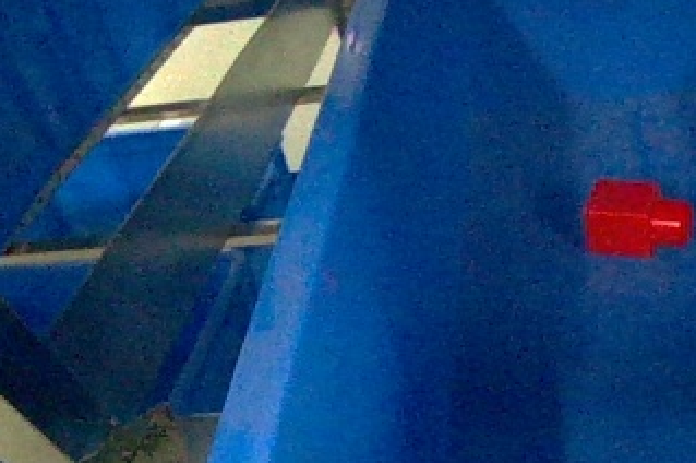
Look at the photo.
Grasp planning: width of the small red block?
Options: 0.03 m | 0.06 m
0.06 m
